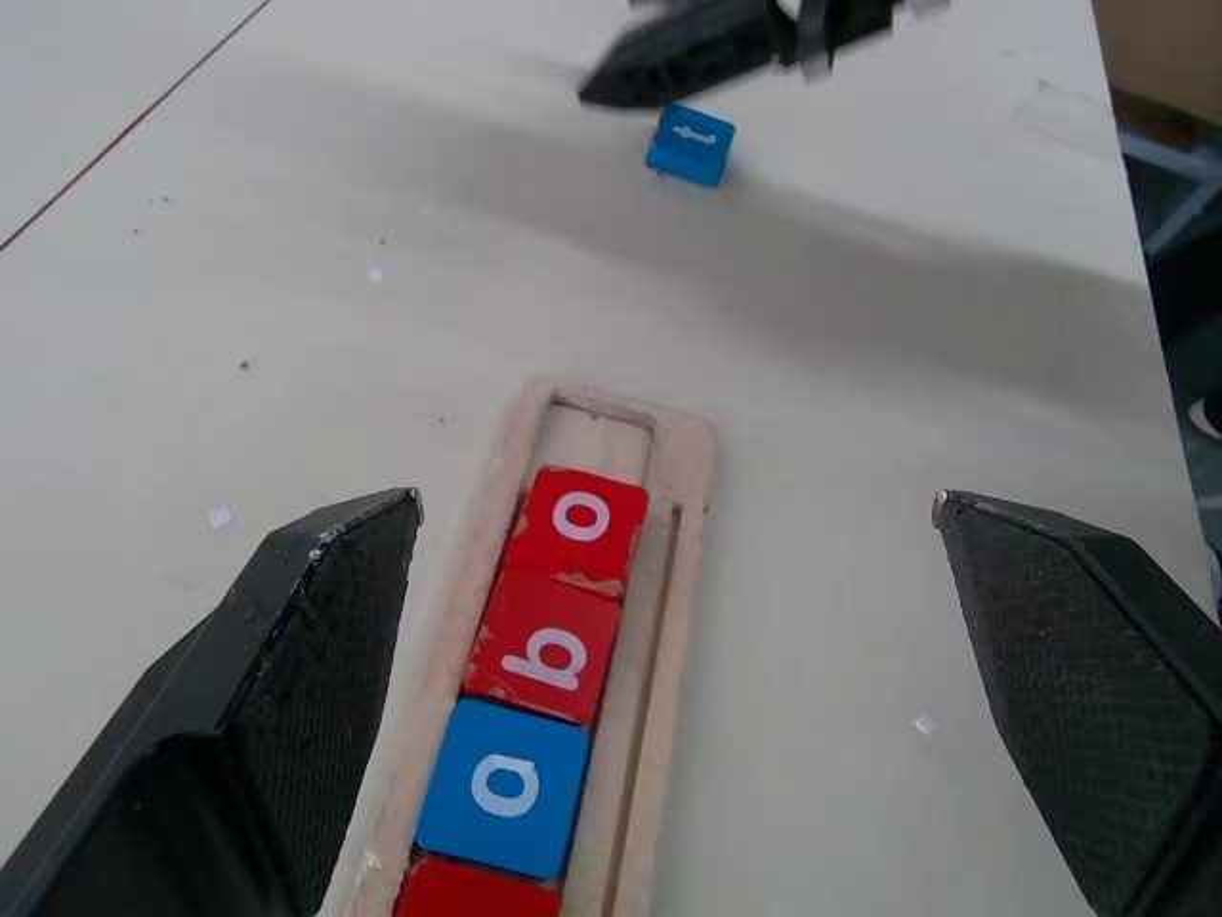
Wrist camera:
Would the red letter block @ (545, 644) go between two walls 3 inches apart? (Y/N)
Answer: Y
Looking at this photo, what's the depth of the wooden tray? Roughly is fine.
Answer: 8 inches
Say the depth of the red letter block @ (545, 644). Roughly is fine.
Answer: 7 inches
